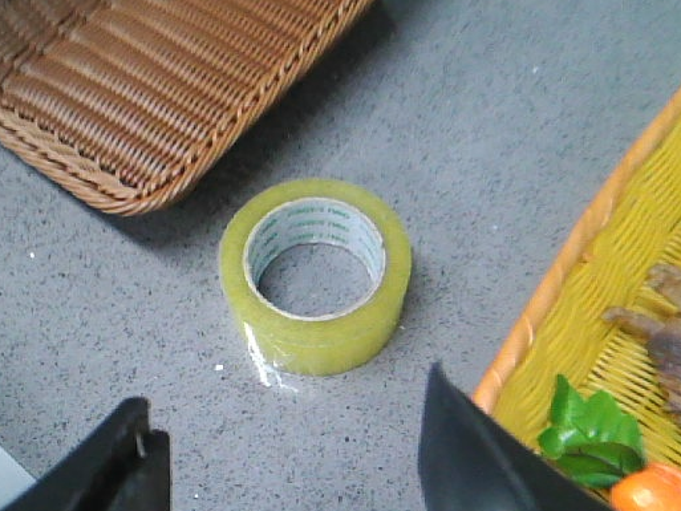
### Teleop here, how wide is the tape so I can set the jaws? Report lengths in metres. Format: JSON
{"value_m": 0.107}

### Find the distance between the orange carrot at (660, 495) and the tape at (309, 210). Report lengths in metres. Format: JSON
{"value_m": 0.230}

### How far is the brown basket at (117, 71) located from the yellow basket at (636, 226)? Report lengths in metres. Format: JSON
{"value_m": 0.374}

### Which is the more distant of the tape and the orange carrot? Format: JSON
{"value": "tape"}

